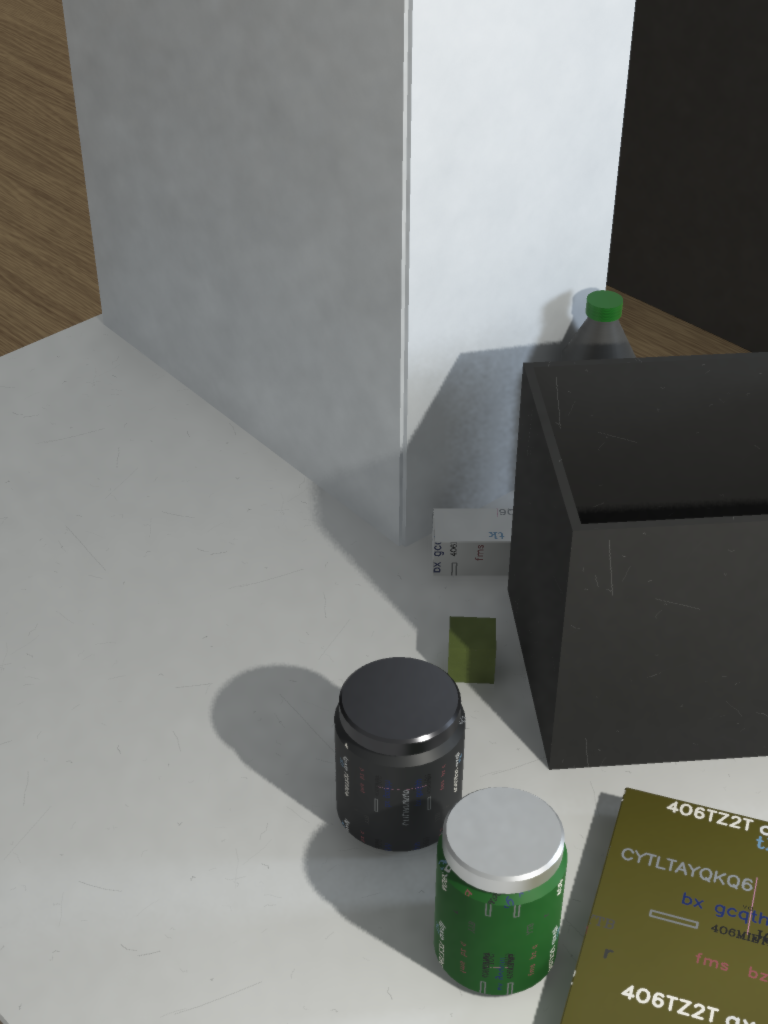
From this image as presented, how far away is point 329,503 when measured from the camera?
52.88 inches

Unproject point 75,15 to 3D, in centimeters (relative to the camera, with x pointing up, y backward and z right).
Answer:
(44.9, -137.0, -27.9)

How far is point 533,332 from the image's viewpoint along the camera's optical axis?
126.7 cm

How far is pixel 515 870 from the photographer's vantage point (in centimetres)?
88.0

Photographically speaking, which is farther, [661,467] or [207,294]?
[207,294]

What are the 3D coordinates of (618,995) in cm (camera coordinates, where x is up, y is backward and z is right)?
(-29.0, -91.0, 14.1)

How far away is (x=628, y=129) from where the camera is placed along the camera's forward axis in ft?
10.823

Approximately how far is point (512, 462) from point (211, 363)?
307mm

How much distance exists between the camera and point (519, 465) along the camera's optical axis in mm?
1157

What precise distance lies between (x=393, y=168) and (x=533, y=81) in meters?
0.129

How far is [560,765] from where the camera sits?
42.98 inches

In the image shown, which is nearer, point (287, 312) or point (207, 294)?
point (287, 312)

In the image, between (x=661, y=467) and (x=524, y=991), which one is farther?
(x=661, y=467)

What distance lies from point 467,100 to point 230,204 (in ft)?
0.919

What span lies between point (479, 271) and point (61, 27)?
4.087 metres

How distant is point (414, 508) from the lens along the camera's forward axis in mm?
1277

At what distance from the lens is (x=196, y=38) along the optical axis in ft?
4.027
